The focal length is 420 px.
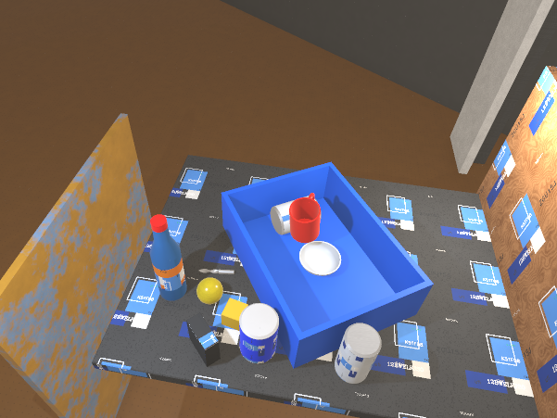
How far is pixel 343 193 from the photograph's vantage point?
105.5 cm

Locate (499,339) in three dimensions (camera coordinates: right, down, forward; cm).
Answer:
(46.2, 27.4, 90.9)

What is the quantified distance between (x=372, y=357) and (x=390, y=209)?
0.51m

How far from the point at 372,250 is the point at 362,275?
63 millimetres

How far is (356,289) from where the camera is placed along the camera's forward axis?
968 millimetres

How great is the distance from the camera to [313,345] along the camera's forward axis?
797mm

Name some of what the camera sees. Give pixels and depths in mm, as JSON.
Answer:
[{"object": "can", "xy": [259, 333], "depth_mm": 765}, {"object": "ball", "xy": [209, 290], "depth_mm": 885}, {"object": "bottle", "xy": [167, 260], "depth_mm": 821}]

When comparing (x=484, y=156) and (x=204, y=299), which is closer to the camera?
(x=204, y=299)

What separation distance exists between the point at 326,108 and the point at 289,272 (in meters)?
2.06

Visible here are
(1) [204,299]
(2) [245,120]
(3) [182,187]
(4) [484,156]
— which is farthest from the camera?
(2) [245,120]

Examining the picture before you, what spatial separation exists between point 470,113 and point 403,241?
165.2 centimetres

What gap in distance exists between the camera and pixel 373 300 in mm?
951

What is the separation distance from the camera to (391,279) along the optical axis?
965 mm

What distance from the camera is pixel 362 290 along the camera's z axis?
96.8 centimetres

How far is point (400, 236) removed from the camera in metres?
1.09

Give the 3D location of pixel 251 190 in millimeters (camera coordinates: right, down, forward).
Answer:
(-65, -45, 1015)

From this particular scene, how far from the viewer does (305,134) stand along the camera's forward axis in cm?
264.1

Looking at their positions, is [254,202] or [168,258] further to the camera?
[254,202]
